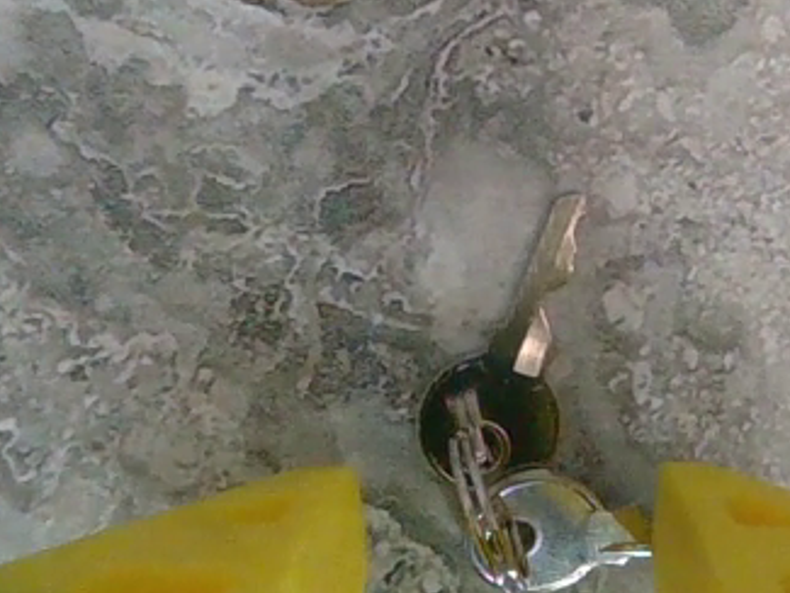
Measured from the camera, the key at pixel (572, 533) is 0.10 m away.
